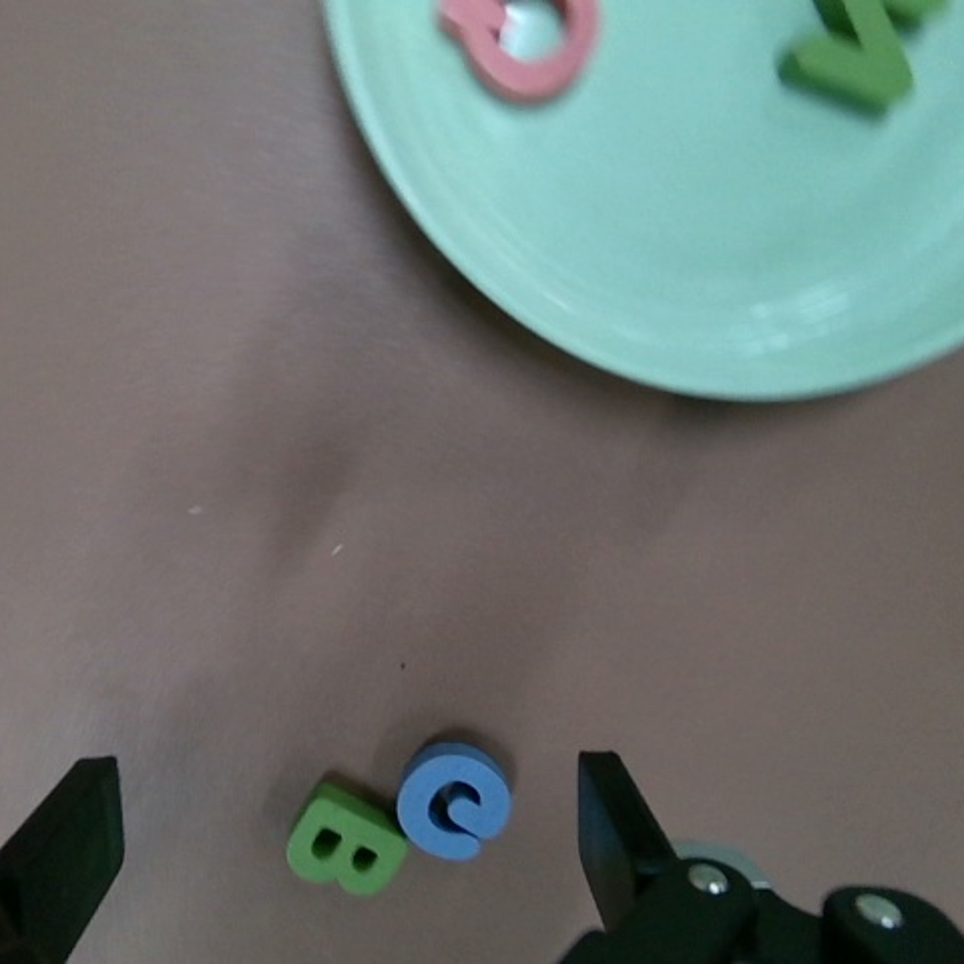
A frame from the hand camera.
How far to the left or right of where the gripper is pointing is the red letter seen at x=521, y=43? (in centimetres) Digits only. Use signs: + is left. -4.1
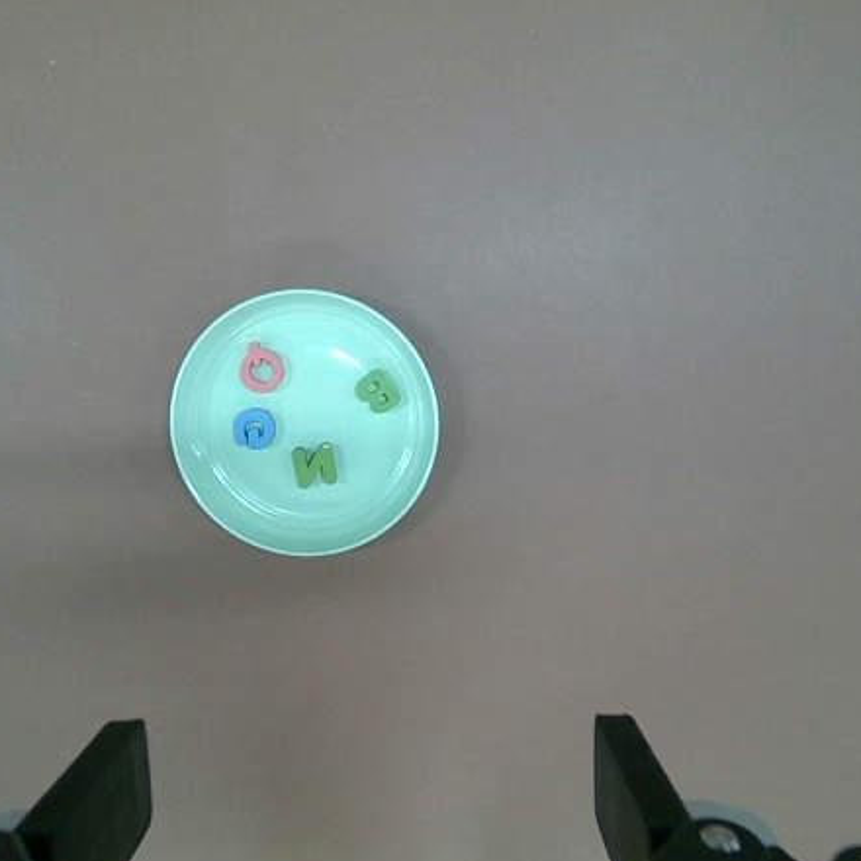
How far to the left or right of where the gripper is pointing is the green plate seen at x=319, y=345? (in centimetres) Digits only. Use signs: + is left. 6.1
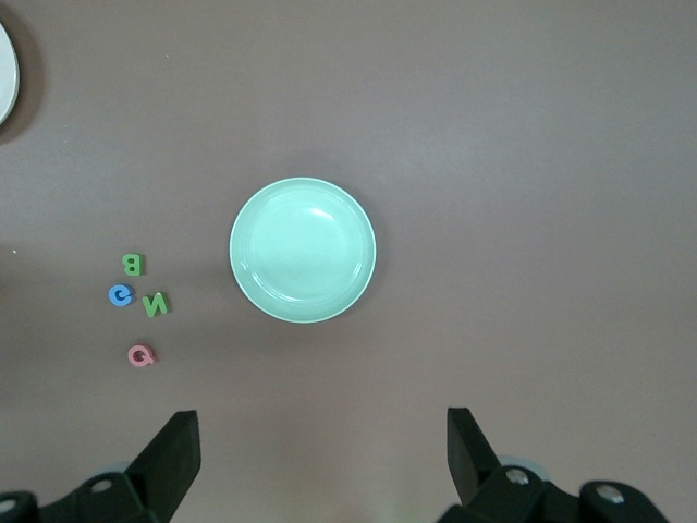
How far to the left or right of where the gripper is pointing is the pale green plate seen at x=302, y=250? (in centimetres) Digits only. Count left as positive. 5.3
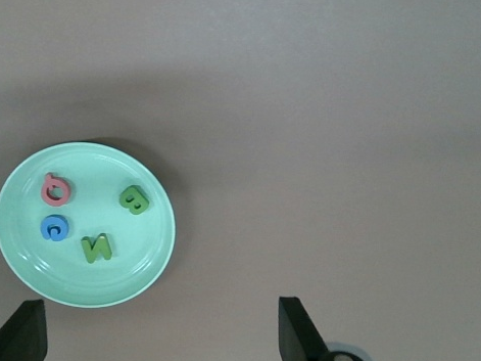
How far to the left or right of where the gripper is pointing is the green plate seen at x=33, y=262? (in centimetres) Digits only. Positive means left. 16.8
